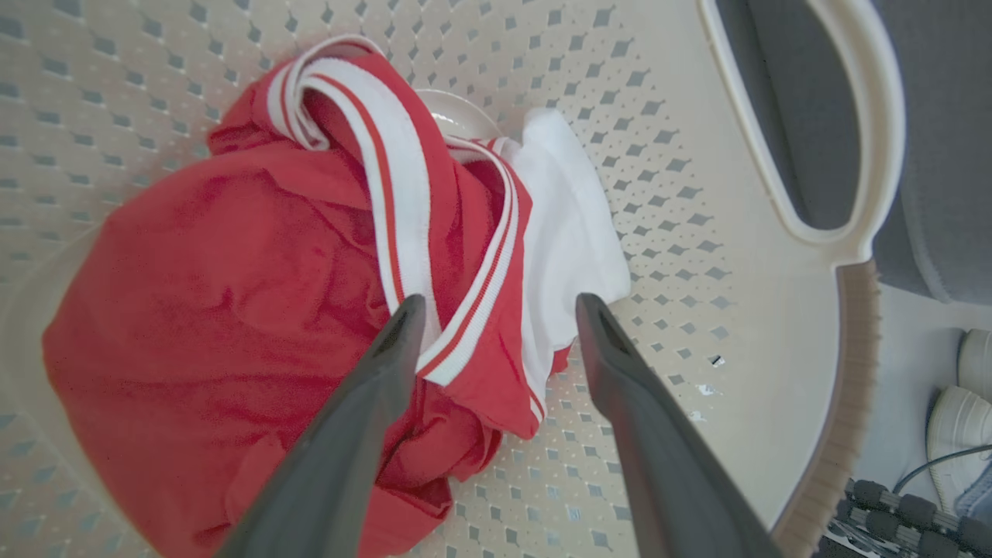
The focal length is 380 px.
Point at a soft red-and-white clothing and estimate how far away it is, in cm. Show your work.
Pixel: (232, 294)
Edge pixels: (122, 510), (553, 112)
Size in the image = √((553 - 122)² + (510 - 112)²) = 587 px
Real size ≈ 25.3 cm
Depth = focal length × real size / size in the image = 380 × 25.3 / 587 = 16.4 cm
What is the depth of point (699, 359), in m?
0.15
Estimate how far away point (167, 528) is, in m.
0.15
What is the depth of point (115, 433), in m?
0.15
